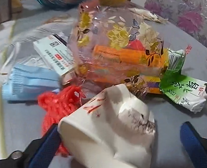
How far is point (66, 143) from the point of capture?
109 mm

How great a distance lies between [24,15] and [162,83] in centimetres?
41.5

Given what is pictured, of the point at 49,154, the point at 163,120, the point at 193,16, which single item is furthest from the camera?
the point at 193,16

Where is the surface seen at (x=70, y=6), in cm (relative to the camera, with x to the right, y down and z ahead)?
(-11.4, -25.6, 44.0)

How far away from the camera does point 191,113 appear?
191 mm

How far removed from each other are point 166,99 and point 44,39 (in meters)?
0.222

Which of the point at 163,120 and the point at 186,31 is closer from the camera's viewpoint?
the point at 163,120

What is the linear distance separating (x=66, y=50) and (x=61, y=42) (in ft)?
0.086

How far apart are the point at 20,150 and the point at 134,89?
0.142 m

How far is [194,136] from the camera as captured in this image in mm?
79

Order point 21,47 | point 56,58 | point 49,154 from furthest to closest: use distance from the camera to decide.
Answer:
point 21,47 > point 56,58 > point 49,154

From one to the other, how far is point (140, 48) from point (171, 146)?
0.396 feet

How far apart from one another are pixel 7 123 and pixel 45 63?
11.5 centimetres

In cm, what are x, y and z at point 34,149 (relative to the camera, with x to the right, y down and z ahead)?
(-4.2, 3.9, 7.6)

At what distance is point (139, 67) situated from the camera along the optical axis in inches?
6.31

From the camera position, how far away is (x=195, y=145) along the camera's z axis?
7.6 cm

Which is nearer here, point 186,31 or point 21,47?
point 21,47

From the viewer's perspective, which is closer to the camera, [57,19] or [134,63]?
[134,63]

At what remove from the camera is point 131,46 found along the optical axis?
15.2 centimetres

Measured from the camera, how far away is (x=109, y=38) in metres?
0.152

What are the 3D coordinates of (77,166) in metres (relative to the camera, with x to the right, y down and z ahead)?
(-0.027, 0.079, 0.127)

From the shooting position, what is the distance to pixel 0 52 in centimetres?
22.8

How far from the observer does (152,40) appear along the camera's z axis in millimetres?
159
